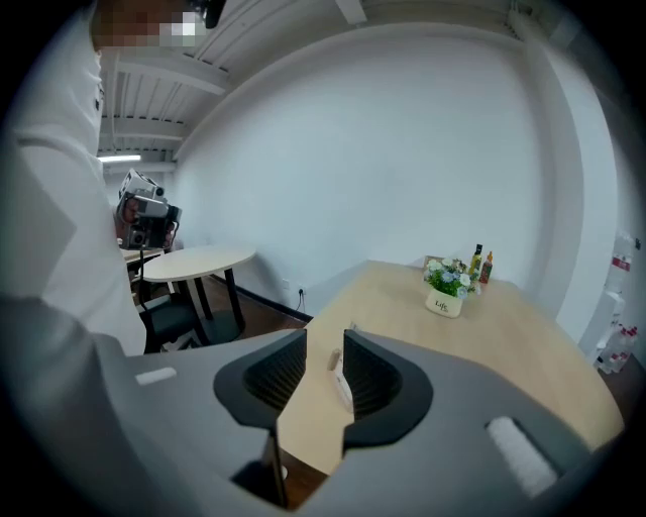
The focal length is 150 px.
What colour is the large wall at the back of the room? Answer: White
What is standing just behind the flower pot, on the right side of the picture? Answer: Two bottles are standing there.
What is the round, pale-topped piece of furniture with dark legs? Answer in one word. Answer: Table
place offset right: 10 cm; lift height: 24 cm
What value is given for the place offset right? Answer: The place offset right is 10 cm.
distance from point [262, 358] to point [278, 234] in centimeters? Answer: approx. 137.4 cm
